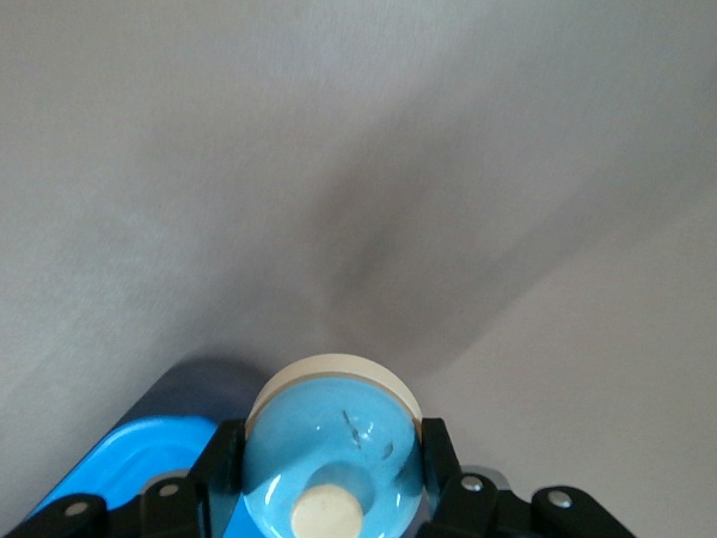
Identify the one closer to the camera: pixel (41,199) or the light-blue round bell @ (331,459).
the light-blue round bell @ (331,459)

